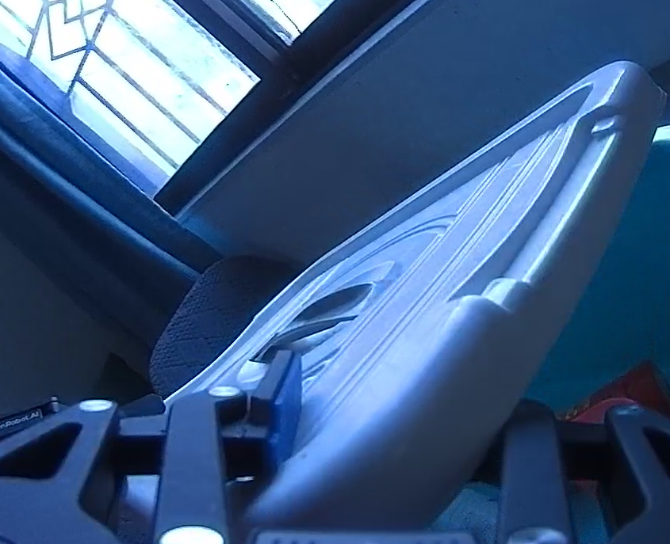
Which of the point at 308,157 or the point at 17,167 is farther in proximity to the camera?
the point at 17,167

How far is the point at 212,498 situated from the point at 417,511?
3.2cm

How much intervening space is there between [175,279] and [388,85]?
2.139ft

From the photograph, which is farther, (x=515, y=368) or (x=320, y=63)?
(x=320, y=63)

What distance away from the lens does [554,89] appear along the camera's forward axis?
0.69m

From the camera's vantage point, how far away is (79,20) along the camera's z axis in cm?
117.9

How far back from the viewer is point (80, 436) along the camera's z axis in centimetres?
7.9

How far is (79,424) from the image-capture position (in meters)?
0.08

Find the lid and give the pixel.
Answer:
[453, 270]

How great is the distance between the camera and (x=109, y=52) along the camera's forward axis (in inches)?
48.43

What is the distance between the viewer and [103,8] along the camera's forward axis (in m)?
1.12

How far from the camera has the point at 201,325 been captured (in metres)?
1.12

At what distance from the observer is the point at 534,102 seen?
28.26 inches

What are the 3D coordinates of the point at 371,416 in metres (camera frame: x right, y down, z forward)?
(0.005, 0.022, 0.087)

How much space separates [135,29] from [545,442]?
1.28 meters

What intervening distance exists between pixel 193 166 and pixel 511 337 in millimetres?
1296

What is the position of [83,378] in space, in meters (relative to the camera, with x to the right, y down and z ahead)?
(-0.788, 0.341, 1.716)
